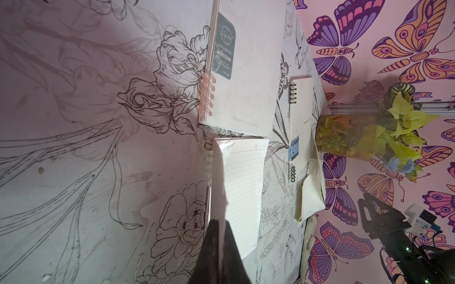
On a slide of this picture viewed from its reverse side, which way from the white-coil notebook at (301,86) is the leaf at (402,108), left or right?
Answer:
Left.
Which direction, left or right, is a sideways-moving arm going if it passes over the leaf before the white-coil notebook?
Answer:
Left.
